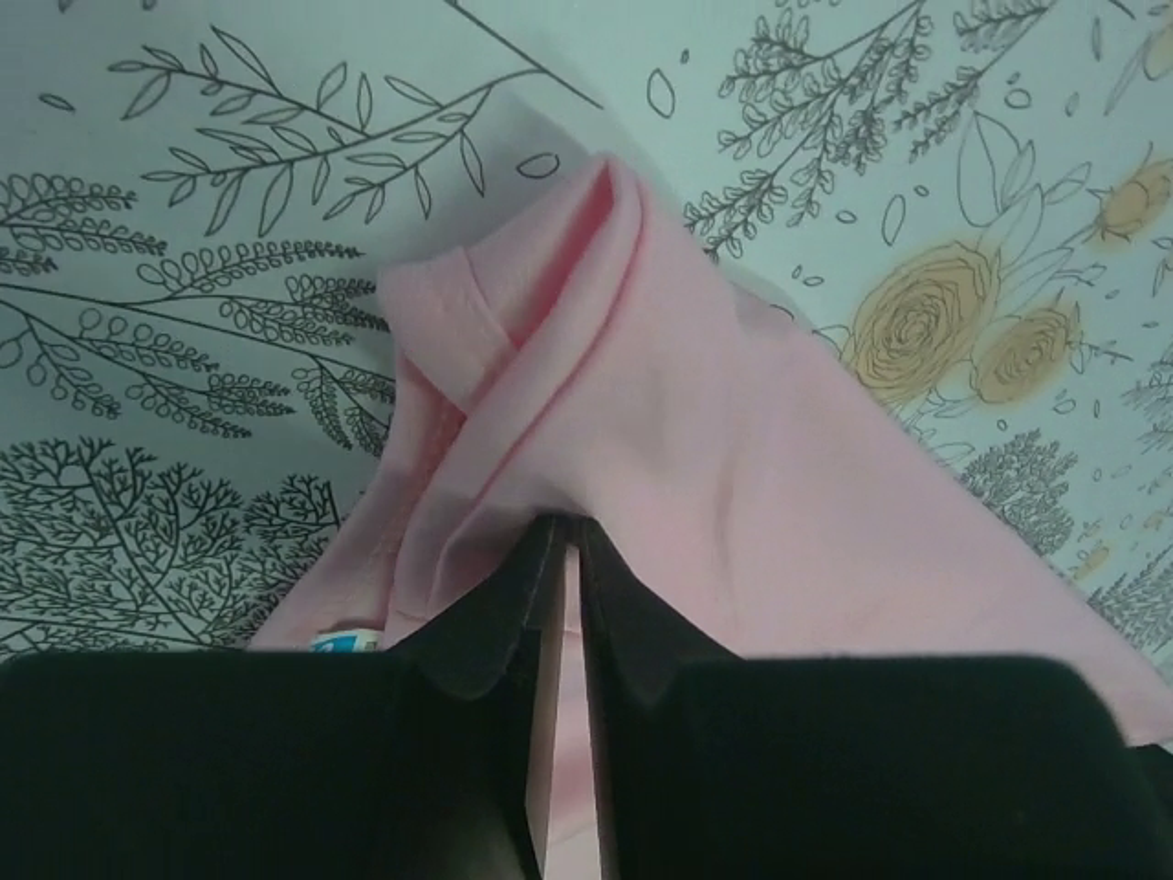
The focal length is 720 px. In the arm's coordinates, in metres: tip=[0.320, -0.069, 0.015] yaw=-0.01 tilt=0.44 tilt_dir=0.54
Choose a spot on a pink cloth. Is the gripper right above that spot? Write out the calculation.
Pink cloth: at (589, 374)
Where the gripper would land: (565, 533)
Offset right in the image ≈ 0.004 m
Offset up in the image ≈ 0.038 m
Image right, in the arm's axes = (cos(yaw), sin(yaw)) = (cos(-0.01), sin(-0.01)) = (1.000, -0.010)
Image up, in the arm's axes = (-sin(yaw), cos(yaw)) = (0.010, 1.000)
Move = offset right · image right + offset up · image up = 0.004 · (1.000, -0.010) + 0.038 · (0.010, 1.000) = (0.004, 0.038) m
Target = tip + move = (0.320, -0.069) + (0.004, 0.038) = (0.324, -0.031) m
Length of the move = √(0.004² + 0.038²) = 0.038 m
Lined up (within 0.02 m)? 0.038 ≥ 0.02, so no
